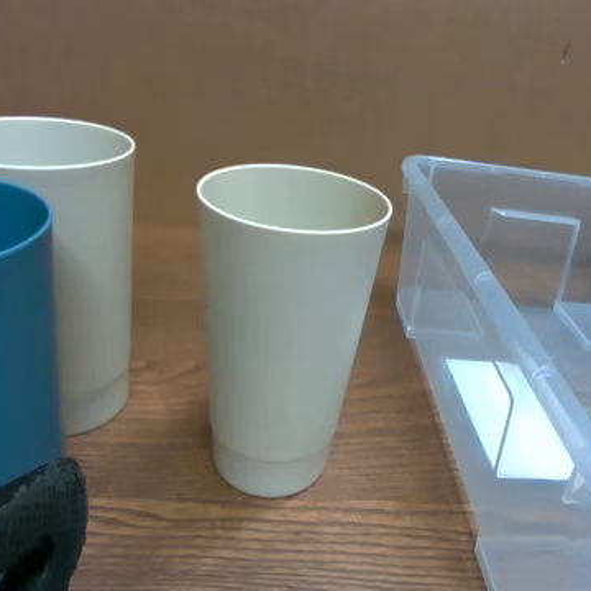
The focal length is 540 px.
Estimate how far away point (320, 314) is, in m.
0.234
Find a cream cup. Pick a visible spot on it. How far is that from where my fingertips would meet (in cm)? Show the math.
Where the fingertips would meet: pixel (346, 486), depth ≈ 9.5 cm
Cream cup: pixel (293, 329), depth ≈ 23.5 cm
Forward = object depth - fingertip depth = 23.5 - 9.5 = 14.0 cm
Right of the fingertips ≈ -2.5 cm
Down from the fingertips ≈ -2.0 cm
Total distance = √(forward² + right² + down²) = √(14.0² + (-2.5)² + (-2.0)²) = 14.4 cm
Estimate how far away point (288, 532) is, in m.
0.282
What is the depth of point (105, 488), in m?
0.289
